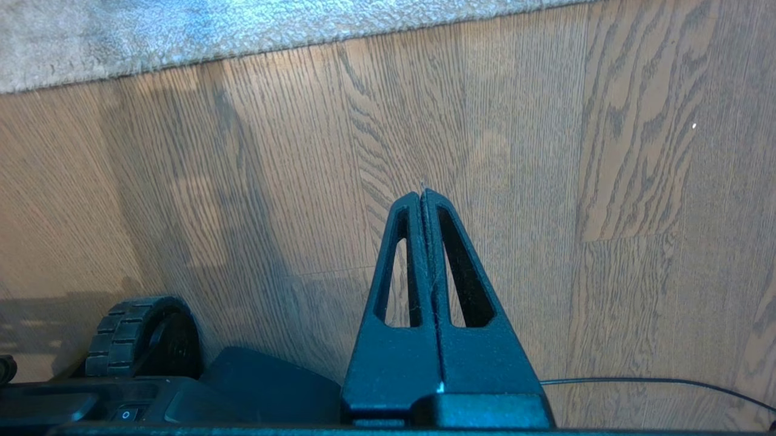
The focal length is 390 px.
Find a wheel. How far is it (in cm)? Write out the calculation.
Pixel: (147, 338)
Endpoints: (93, 336), (197, 336)
Apparent span = 197 - 93 = 104 px
Physical span ≈ 12.8 cm
Distance = focal length * physical span / apparent span = 390 * 12.8 / 104 = 48.0 cm
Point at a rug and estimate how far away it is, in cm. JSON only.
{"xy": [74, 40], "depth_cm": 39.0}
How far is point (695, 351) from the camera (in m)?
0.546
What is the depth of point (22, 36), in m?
0.391
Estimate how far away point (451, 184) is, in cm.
45.7
